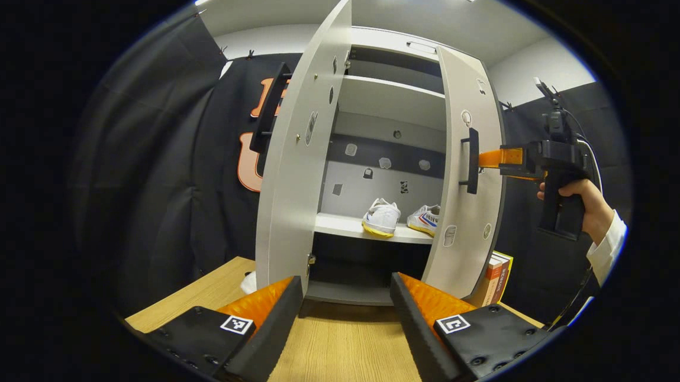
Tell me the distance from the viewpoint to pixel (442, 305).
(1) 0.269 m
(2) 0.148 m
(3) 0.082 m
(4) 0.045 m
(3) 0.082 m
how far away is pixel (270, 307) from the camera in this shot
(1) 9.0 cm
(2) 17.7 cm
(1) 9.0 cm
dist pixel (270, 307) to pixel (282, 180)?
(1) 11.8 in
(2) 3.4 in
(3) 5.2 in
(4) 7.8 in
(3) 5.2 in
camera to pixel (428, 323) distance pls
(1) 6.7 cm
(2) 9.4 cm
(1) 6.7 cm
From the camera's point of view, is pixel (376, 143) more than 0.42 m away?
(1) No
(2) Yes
(2) Yes
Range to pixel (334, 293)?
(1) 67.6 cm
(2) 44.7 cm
(2) 44.7 cm
